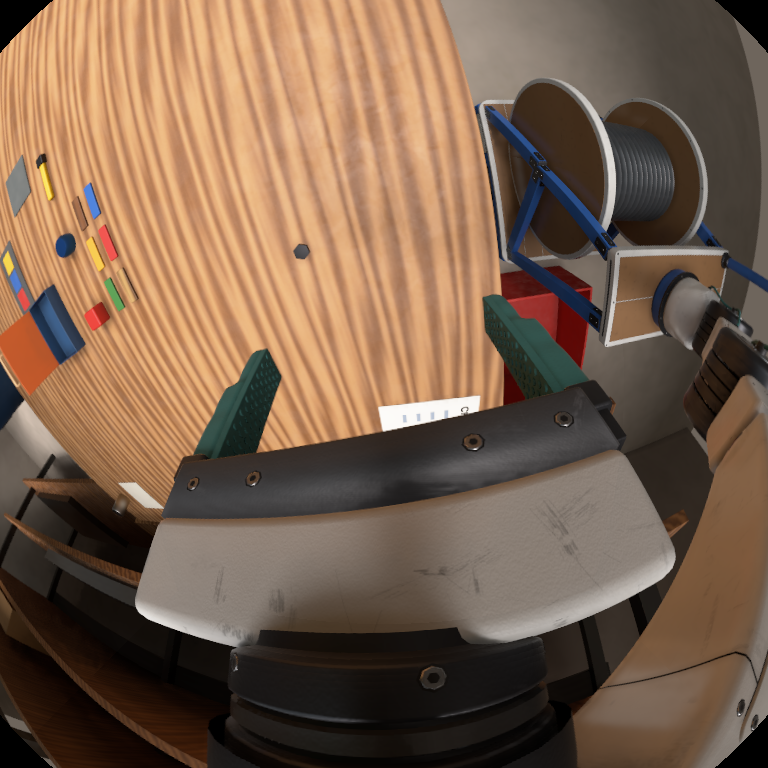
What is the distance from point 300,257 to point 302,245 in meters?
0.024

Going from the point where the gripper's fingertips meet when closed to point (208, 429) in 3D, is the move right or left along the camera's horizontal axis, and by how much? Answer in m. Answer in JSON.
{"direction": "left", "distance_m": 0.065}

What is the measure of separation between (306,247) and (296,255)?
25 mm

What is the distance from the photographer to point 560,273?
119.9cm

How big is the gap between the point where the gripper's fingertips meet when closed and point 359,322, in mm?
484

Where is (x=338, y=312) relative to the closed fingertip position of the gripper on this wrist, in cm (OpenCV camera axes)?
(-8.8, -12.2, 45.5)

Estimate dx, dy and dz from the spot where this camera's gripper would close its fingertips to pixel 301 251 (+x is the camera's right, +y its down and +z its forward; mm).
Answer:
(-148, -221, 363)

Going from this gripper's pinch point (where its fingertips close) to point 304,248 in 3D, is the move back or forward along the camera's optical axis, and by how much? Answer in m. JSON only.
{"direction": "forward", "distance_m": 0.360}

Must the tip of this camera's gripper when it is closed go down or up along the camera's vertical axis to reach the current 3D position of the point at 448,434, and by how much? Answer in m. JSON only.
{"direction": "down", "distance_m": 0.034}

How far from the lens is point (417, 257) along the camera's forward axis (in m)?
0.539

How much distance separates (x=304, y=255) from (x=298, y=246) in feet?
0.069

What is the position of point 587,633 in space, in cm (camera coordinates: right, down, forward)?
(113.2, 138.8, 101.9)

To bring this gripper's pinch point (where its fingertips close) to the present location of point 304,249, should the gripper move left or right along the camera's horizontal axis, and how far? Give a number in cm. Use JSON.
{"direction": "left", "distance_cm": 14.2}

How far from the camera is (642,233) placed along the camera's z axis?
0.716 meters

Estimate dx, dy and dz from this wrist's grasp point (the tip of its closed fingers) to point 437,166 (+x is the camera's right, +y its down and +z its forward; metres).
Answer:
(0.097, -0.354, 0.281)

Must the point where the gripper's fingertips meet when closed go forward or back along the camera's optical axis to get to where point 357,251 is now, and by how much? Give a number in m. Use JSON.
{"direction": "forward", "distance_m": 0.379}

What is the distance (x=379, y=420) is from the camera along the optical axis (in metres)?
0.795

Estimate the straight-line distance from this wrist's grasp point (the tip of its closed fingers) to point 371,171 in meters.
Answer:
0.447

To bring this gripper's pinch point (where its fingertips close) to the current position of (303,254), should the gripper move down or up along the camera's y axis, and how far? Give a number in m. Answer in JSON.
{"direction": "up", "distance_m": 0.216}

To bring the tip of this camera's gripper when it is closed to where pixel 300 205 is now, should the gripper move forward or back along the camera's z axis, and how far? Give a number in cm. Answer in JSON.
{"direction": "forward", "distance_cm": 31.8}
